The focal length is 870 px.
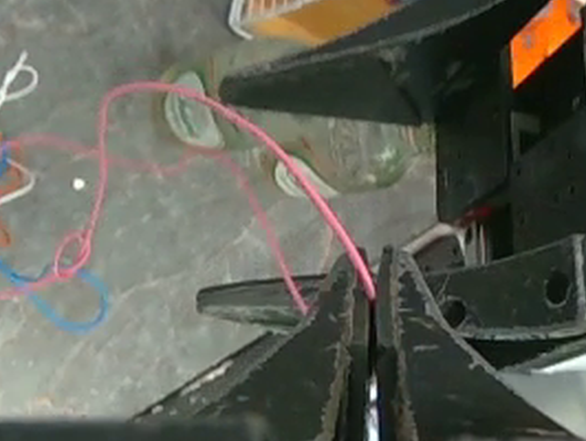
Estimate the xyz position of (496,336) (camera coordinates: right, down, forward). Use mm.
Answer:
(51, 29, 213)

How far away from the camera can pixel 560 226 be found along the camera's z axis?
0.219m

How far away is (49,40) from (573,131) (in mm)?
402

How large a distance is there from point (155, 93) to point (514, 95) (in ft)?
1.200

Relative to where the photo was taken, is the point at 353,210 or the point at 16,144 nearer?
the point at 16,144

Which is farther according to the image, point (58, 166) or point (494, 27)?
point (58, 166)

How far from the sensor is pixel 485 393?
3.42 inches

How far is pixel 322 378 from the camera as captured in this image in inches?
3.68

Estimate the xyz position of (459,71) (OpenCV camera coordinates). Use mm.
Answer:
(52, -47, 265)

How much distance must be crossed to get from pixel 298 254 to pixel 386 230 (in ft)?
0.313

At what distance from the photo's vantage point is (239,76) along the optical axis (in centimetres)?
27.9

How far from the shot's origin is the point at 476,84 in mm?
272

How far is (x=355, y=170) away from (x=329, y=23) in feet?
0.537

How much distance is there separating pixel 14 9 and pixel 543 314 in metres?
0.426

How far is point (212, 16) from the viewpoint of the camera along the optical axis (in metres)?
0.618

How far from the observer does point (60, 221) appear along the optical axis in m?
0.544

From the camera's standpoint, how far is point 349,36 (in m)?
0.265

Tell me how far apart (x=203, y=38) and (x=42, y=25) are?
0.116 m

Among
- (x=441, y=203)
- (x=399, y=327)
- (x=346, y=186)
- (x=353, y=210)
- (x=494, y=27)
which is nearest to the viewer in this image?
(x=399, y=327)

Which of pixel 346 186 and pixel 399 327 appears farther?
pixel 346 186

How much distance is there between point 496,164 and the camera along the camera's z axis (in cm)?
25.5

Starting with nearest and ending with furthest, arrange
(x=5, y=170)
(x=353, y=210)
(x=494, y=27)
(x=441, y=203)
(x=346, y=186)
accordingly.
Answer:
(x=494, y=27)
(x=441, y=203)
(x=5, y=170)
(x=346, y=186)
(x=353, y=210)

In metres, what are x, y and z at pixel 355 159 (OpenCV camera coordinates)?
(0.041, -0.039, 0.551)
